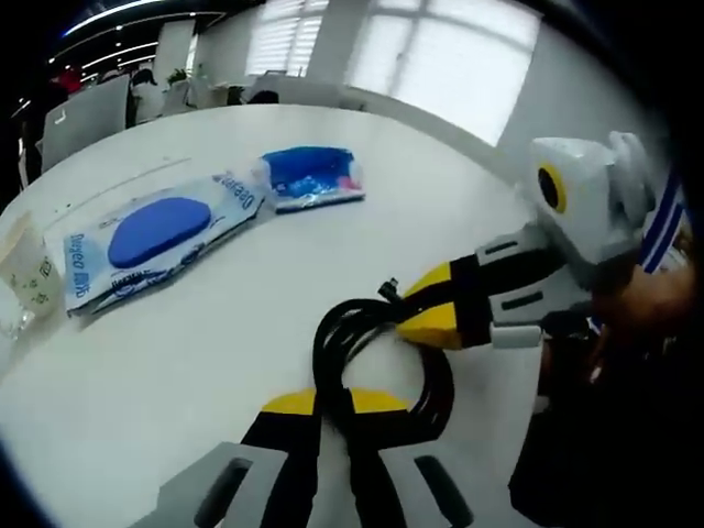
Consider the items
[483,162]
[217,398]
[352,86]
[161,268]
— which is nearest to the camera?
[217,398]

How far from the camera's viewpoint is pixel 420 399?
0.133m

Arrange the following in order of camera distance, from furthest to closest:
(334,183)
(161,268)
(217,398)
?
(334,183) → (161,268) → (217,398)

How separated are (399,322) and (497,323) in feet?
0.252

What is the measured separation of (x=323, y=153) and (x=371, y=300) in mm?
195

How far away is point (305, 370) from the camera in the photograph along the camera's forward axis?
13.6 cm

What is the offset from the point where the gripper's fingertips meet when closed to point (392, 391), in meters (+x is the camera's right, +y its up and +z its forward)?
(0.031, -0.026, 0.013)

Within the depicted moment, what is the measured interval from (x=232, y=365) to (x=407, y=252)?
7.21 inches

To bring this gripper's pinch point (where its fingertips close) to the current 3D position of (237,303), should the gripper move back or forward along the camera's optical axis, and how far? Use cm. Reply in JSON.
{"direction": "forward", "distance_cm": 3.0}

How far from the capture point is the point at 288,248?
0.196 meters

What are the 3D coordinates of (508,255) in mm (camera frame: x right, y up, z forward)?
(113, 13, 135)

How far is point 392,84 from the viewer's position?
1541 mm

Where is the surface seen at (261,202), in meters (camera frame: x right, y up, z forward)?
(-0.089, 0.073, 0.220)

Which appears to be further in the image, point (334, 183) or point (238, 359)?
point (334, 183)

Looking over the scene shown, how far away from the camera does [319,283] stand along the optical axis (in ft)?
0.590

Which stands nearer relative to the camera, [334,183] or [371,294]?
[371,294]

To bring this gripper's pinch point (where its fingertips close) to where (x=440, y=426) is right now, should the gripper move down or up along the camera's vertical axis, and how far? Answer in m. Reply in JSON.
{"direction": "down", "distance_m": 0.048}

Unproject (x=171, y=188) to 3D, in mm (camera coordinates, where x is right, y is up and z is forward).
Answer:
(-227, 109, 220)

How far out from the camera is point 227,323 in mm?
142

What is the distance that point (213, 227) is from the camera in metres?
0.182

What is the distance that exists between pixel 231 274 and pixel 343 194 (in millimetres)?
159

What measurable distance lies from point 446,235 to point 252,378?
251mm

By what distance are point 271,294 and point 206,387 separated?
0.083 m

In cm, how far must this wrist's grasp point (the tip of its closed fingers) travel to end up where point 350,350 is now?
2.6

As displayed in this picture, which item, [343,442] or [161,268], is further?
[161,268]

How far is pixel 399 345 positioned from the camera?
0.163m

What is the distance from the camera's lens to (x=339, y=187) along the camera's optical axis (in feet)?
0.878
